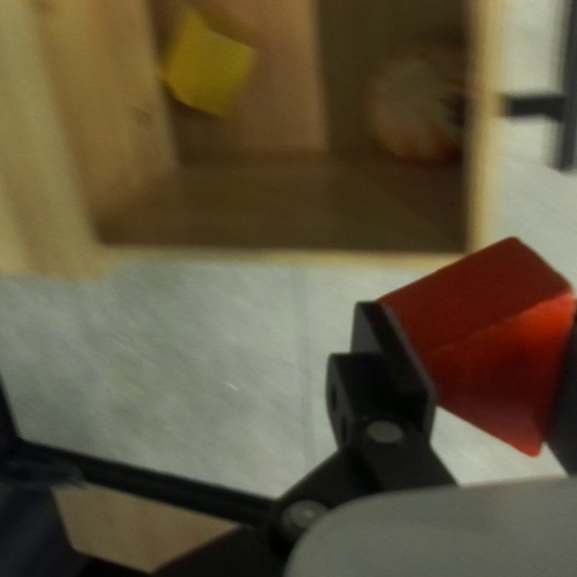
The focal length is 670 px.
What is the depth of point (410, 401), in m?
0.12
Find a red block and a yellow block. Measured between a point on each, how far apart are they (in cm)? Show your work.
Red block: at (482, 313), depth ≈ 13.8 cm
Yellow block: at (207, 58), depth ≈ 36.2 cm
Offset across the image ≈ 16.1 cm
Depth offset = 36.2 - 13.8 = 22.4 cm
Distance = √(offset across the image² + depth offset²) = √(16.1² + 22.4²) = 27.6 cm
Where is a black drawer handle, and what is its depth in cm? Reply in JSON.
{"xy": [556, 105], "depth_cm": 26.2}
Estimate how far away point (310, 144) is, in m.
0.38
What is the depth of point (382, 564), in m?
0.07
